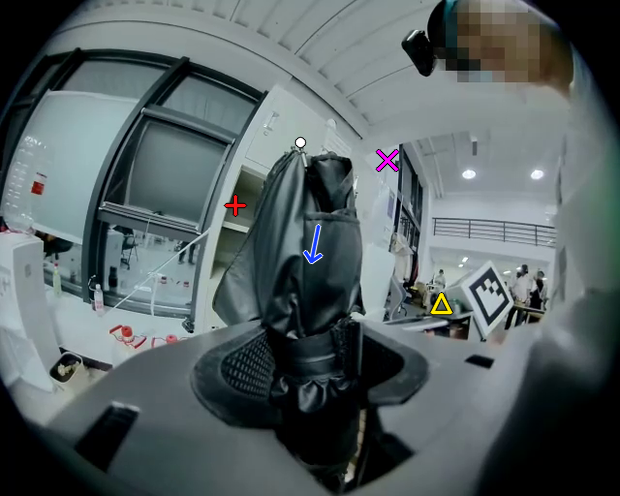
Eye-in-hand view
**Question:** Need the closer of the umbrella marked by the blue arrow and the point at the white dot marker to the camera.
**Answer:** The umbrella marked by the blue arrow.

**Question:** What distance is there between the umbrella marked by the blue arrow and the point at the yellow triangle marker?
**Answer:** Approximately 21.9 centimetres.

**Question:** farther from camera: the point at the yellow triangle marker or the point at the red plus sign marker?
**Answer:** The point at the red plus sign marker.

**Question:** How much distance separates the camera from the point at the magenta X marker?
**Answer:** Approximately 216.7 centimetres.

